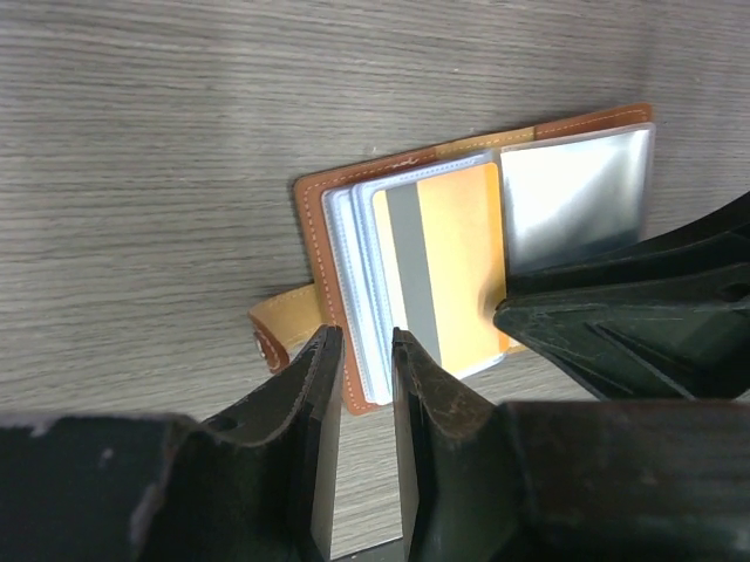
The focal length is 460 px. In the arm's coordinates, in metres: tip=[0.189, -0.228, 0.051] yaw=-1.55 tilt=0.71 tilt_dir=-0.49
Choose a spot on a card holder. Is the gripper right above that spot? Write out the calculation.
Card holder: at (285, 319)
Going straight down, the gripper lands at: (334, 310)
Gap right in the picture ≈ -0.018 m
Gap up in the picture ≈ -0.002 m
Picture right, in the arm's axes = (cos(yaw), sin(yaw)) = (cos(-1.55), sin(-1.55)) = (0.021, -1.000)
Picture up, in the arm's axes = (-sin(yaw), cos(yaw)) = (1.000, 0.021)
Move = gap right × picture right + gap up × picture up = -0.018 × (0.021, -1.000) + (-0.002) × (1.000, 0.021) = (-0.002, 0.018) m
Goal = tip + move = (0.189, -0.228) + (-0.002, 0.018) = (0.187, -0.210) m
Distance to move = √((-0.002)² + 0.018²) = 0.018 m
Lined up (within 0.02 m)? 0.018 < 0.02, so yes
